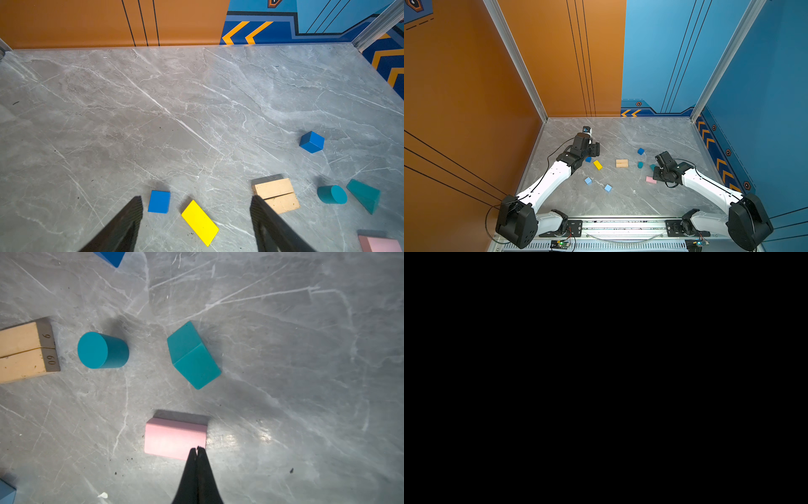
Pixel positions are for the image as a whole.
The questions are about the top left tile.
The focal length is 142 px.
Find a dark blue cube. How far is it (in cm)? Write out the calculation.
Position in the image: (158, 201)
Edges: (149, 200), (169, 203)
Apparent size = sqrt((169 - 149)**2 + (203 - 200)**2) = 20 px
Real size ~ 3.2 cm
Distance = focal length * real size / apparent size = 142 * 3.2 / 20 = 22.7 cm
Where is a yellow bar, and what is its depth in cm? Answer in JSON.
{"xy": [199, 222], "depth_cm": 23.4}
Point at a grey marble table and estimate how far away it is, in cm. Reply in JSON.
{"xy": [153, 109], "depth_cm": 33.2}
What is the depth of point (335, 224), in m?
0.27
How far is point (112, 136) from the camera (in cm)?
29.5
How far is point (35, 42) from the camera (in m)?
0.38
